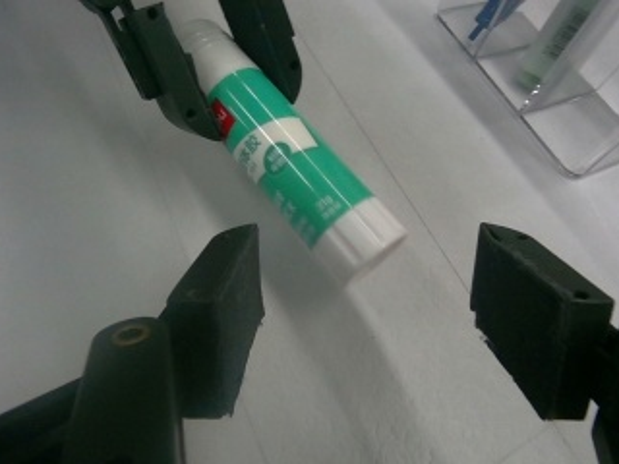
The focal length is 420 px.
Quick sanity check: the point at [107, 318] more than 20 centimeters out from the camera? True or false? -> False.
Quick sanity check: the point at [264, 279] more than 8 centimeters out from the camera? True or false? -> True.
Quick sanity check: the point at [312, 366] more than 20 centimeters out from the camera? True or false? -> False.
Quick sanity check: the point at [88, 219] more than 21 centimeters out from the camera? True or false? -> False.
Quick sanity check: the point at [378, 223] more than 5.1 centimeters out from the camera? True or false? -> True.
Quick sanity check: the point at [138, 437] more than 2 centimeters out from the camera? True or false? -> True.
